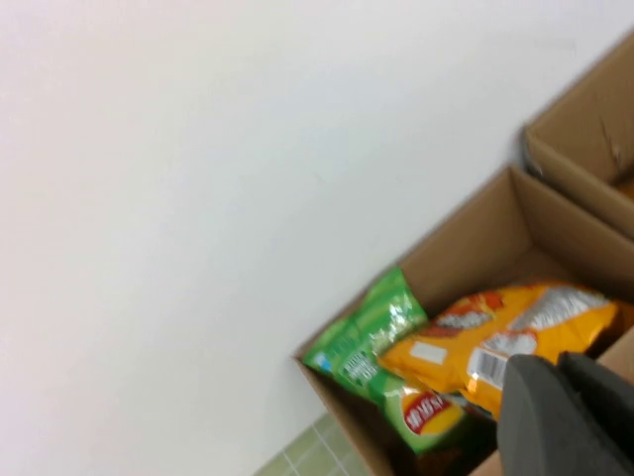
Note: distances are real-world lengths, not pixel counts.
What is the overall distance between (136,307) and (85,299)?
0.145 feet

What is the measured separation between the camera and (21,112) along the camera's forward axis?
1.251ft

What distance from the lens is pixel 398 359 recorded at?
0.589 meters

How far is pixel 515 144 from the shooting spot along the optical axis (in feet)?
2.113

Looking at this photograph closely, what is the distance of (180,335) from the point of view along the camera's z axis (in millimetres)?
559

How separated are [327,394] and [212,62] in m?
0.356

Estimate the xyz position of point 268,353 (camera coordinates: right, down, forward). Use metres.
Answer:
(-0.048, 0.113, 0.637)

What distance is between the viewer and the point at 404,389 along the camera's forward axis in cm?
58.7

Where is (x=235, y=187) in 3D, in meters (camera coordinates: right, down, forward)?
(-0.065, -0.049, 0.494)

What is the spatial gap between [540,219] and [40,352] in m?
0.516

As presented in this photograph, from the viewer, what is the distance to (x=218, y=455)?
27.30 inches

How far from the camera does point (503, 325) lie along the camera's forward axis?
1.830 feet

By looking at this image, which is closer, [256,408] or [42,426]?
[42,426]

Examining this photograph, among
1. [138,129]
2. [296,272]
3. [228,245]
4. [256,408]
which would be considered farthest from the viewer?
[256,408]

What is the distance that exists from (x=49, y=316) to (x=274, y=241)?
0.198m

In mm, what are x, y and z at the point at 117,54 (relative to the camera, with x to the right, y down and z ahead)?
(-127, -125, 389)

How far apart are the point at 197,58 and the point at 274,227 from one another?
0.174 metres

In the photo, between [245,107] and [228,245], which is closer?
[245,107]

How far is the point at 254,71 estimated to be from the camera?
444 mm

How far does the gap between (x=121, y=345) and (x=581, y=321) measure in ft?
1.348

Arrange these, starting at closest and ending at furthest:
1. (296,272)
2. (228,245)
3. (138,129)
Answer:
(138,129) < (228,245) < (296,272)

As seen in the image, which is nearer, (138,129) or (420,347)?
(138,129)

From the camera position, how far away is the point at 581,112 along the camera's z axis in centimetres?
61.8
